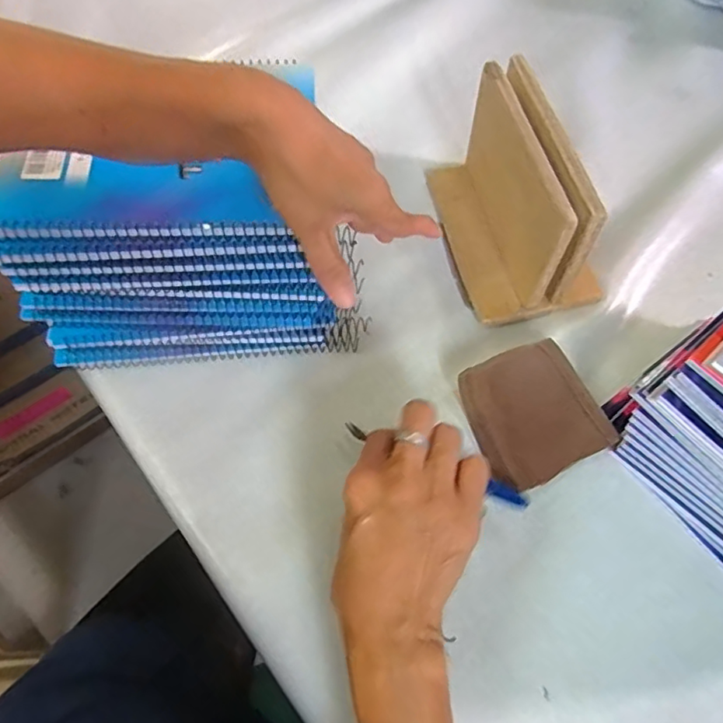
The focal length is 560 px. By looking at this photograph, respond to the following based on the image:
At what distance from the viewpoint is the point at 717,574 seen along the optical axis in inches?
14.37

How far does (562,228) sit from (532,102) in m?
0.11

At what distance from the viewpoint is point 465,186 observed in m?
0.48

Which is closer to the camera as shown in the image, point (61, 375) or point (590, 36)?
point (590, 36)

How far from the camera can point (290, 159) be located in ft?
0.89

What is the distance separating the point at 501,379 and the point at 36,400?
0.88 m

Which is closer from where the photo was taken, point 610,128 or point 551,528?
point 551,528

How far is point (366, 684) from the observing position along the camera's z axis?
10.41 inches

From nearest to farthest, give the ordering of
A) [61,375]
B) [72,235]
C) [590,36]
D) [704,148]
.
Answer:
[72,235], [704,148], [590,36], [61,375]

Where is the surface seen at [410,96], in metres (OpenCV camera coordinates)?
(0.048, -0.263, 0.555)

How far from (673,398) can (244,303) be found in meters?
0.27

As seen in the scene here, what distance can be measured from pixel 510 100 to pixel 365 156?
0.504 ft

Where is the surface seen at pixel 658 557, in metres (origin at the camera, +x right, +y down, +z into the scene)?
(0.196, 0.129, 0.369)

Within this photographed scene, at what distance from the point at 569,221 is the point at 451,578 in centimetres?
22.2

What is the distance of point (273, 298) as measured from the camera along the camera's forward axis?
0.37 m

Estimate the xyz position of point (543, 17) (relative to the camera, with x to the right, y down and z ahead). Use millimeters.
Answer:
(193, -365, 593)

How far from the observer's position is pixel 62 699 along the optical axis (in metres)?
0.39

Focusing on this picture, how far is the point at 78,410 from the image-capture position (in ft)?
3.48

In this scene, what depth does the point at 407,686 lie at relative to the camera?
0.868 feet

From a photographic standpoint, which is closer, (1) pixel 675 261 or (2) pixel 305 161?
(2) pixel 305 161

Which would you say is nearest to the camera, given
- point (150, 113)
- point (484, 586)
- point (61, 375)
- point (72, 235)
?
point (150, 113)

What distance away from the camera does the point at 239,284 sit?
0.36 meters

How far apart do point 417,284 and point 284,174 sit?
0.672 feet
